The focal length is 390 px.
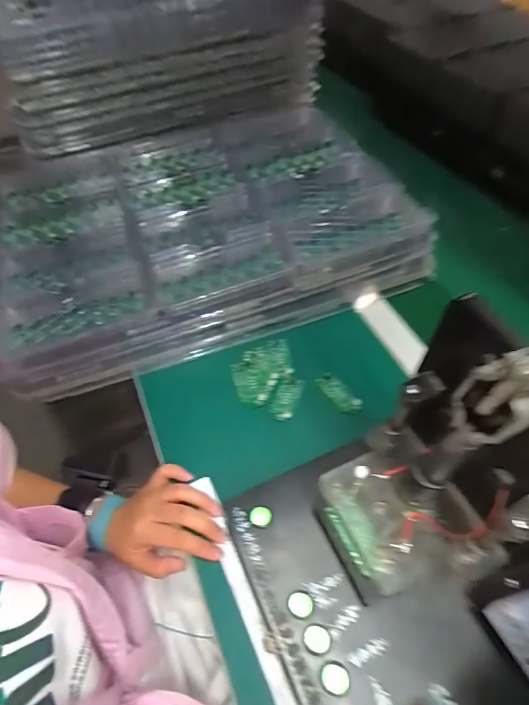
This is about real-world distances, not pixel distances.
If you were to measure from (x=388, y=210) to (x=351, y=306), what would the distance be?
5.49 inches

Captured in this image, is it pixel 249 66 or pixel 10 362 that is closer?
pixel 10 362

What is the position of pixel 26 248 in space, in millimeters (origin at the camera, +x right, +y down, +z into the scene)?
(-319, -137, 540)

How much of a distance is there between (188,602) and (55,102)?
0.786 meters

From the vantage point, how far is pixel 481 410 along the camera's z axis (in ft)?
0.512

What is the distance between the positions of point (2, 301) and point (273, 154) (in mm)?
449

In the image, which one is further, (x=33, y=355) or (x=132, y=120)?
(x=132, y=120)

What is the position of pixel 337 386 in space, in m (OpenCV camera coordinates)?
(0.085, 0.041, 0.449)

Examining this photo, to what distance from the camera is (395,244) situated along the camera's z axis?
0.491 meters

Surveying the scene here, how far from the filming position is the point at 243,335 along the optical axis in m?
0.497

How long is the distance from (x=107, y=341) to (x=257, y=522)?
0.264 meters

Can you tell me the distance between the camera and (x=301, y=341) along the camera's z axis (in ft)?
1.713

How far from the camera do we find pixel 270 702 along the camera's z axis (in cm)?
27.4

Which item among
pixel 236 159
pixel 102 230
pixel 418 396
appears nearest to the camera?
pixel 418 396

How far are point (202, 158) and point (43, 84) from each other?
0.275 metres

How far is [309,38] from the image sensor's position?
2.498ft

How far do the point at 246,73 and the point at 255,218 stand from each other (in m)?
0.381

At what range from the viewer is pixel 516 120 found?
67.6cm

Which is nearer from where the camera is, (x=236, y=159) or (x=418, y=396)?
(x=418, y=396)

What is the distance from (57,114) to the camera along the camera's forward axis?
69.3 cm

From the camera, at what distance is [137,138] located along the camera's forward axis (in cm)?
71.8

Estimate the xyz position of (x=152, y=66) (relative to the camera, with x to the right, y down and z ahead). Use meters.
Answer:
(-0.187, -0.474, 0.694)

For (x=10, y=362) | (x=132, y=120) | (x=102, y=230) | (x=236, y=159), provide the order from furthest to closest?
(x=132, y=120)
(x=236, y=159)
(x=102, y=230)
(x=10, y=362)
